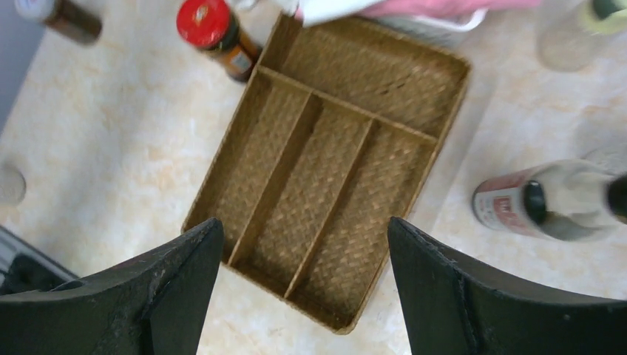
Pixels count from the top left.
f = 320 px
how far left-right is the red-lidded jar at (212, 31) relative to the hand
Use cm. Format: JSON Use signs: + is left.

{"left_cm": 10.7}

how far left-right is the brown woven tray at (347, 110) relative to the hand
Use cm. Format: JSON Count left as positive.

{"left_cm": -4.7}

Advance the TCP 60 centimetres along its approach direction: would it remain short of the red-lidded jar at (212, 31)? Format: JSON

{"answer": false}

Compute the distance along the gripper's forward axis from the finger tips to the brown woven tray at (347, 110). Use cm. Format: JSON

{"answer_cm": 25.2}

